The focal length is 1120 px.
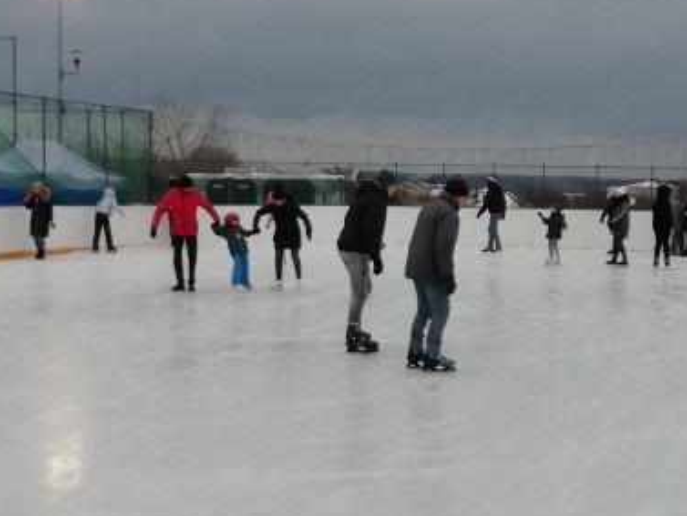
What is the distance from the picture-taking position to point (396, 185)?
31748mm

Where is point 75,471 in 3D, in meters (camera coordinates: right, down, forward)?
(-1.29, 1.03, 5.33)

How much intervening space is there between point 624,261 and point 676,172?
24.4ft

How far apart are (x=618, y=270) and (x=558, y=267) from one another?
1131 millimetres

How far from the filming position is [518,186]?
30.6 m

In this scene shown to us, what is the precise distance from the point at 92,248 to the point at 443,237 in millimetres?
17675

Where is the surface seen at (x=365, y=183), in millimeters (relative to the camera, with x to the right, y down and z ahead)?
(177, -611, 9261)

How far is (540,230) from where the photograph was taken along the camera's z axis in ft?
95.3

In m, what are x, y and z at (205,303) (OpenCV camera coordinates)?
(-1.65, 0.54, 13.33)

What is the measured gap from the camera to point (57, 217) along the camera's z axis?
77.9ft

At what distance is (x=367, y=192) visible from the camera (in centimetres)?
926

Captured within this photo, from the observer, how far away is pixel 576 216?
29.3 metres

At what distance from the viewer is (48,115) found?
2428 centimetres

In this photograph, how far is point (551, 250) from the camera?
2181 centimetres

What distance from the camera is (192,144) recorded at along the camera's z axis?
161 ft

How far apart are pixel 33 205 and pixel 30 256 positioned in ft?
5.57
